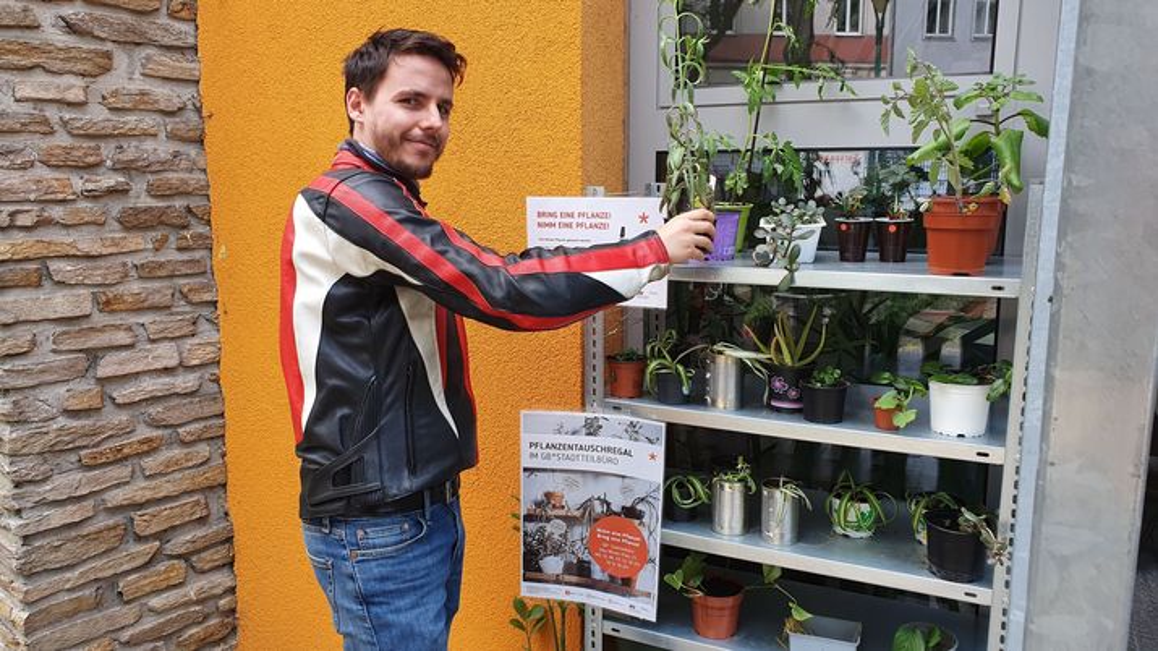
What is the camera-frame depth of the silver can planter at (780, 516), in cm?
188.9
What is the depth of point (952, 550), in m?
1.693
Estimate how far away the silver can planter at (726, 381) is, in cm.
192.1
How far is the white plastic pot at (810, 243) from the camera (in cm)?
187.2
